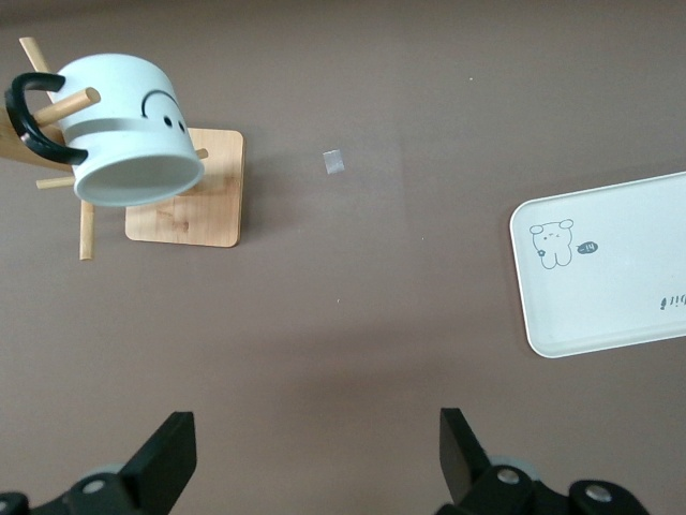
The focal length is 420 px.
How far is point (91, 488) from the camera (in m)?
0.101
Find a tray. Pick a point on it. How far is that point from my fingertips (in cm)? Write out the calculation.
Where the fingertips would meet: at (320, 419), depth ≈ 16.4 cm
Tray: at (601, 252), depth ≈ 56.4 cm
Forward = object depth − fingertip depth = 56.4 − 16.4 = 40.0 cm
Right of the fingertips ≈ 36.0 cm
Down from the fingertips ≈ -7.5 cm
Total distance = √(forward² + right² + down²) = √(40.0² + 36.0² + (-7.5)²) = 54.3 cm
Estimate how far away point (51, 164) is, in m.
0.326
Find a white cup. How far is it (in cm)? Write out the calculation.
Position in the image: (130, 150)
Opposite edges: (43, 156), (177, 104)
Apparent span = √((177 − 43)² + (156 − 104)²) = 144 px
Physical span ≈ 10.4 cm
Depth = focal length × physical span / apparent span = 420 × 10.4 / 144 = 30.3 cm
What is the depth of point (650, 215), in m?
0.559
